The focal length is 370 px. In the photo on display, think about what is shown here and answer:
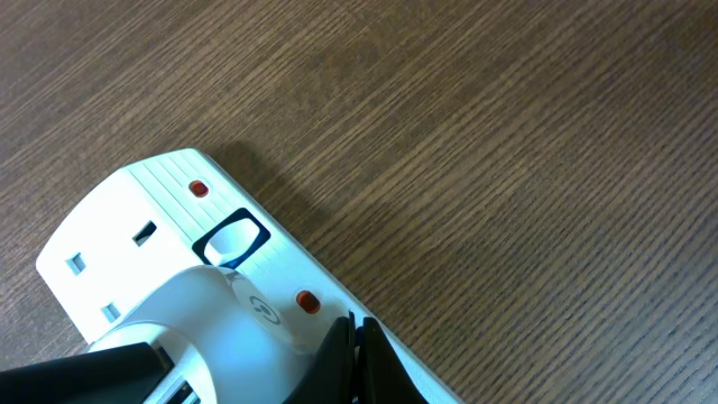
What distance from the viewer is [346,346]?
0.08 m

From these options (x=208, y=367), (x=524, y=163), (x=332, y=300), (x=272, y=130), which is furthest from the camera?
(x=272, y=130)

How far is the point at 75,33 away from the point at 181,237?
148 millimetres

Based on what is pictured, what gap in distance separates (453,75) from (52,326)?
0.19 meters

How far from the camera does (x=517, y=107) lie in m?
0.14

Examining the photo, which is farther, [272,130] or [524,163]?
[272,130]

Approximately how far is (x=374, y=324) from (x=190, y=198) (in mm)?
77

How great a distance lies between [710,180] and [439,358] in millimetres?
106

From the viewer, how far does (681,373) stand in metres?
0.11

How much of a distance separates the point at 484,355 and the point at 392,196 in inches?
2.39

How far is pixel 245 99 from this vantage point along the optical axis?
15.6 cm

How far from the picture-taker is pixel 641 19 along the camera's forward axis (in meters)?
0.14

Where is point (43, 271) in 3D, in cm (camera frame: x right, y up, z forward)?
(-10.4, -2.3, 12.0)

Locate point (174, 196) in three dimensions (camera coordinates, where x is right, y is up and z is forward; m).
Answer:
(-0.061, 0.001, 0.122)

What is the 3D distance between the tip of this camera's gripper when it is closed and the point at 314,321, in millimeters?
16

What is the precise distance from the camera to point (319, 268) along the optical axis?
0.376 feet

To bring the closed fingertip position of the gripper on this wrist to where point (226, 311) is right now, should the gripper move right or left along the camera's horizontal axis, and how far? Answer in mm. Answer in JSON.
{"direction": "left", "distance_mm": 27}

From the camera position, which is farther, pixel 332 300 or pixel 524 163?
pixel 524 163

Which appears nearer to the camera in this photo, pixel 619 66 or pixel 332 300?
pixel 332 300

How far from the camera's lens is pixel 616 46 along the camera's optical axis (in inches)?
5.32

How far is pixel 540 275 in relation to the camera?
11.9 cm

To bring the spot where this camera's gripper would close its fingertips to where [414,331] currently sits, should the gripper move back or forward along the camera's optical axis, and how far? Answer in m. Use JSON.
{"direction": "forward", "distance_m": 0.026}

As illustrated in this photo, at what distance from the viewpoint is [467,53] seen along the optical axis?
14.5 centimetres

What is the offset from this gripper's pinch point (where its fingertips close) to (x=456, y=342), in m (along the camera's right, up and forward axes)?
(0.033, -0.011, 0.023)

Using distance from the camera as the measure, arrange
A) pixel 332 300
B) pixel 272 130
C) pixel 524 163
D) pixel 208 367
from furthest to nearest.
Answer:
pixel 272 130, pixel 524 163, pixel 332 300, pixel 208 367

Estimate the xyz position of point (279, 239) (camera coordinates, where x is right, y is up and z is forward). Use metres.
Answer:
(-0.024, -0.012, 0.117)

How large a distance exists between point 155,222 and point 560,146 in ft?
0.46
